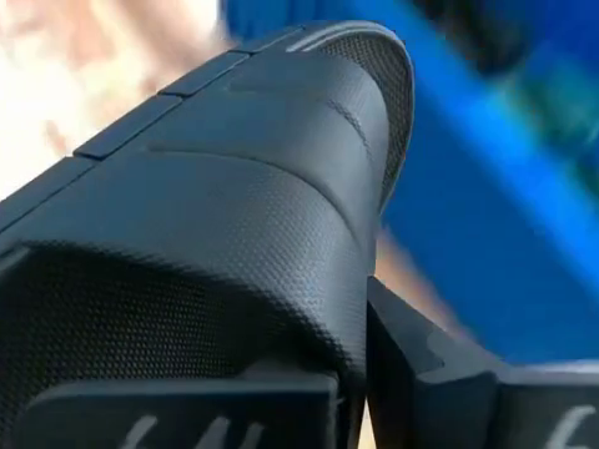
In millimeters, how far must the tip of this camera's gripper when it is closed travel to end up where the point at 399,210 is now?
279

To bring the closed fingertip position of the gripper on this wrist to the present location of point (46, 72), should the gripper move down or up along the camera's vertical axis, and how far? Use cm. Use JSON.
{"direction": "up", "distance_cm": 17.6}

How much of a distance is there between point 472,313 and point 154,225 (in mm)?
361

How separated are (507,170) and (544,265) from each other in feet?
0.239

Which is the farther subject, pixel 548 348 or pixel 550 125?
pixel 550 125

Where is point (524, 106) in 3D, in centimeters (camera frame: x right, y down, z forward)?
(29.5, -15.4, 51.8)

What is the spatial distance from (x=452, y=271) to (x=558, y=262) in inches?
3.90

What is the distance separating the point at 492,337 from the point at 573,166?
0.915 ft

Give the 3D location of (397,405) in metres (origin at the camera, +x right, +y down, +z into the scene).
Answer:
(0.016, 0.029, 0.064)

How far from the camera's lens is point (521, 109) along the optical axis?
1.687 feet

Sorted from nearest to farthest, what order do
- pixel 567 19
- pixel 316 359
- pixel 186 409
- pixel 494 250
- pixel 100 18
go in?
pixel 186 409, pixel 316 359, pixel 494 250, pixel 100 18, pixel 567 19

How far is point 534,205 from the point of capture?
10.34 inches

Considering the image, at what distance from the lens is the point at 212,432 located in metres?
0.036

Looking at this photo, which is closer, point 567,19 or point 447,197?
point 447,197

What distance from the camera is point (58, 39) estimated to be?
441 mm

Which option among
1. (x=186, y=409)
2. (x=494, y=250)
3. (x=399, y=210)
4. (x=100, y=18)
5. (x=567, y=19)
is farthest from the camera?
(x=567, y=19)

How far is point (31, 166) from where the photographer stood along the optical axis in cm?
37.5

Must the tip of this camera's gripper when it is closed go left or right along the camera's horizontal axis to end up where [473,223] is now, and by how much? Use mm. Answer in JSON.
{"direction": "right", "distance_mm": 120}

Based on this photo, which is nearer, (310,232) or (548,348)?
(310,232)

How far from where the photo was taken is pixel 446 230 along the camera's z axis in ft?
1.092

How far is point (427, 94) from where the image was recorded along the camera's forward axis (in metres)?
0.279

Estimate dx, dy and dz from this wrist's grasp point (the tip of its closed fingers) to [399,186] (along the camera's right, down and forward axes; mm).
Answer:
(76, -53, 246)

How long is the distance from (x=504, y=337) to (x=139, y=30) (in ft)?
1.662

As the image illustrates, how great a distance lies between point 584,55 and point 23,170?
0.737m

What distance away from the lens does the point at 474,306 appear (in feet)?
1.168

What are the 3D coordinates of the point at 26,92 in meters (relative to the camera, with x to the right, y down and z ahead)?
(-0.272, -0.132, 0.406)

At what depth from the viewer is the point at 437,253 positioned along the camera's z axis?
1.182 feet
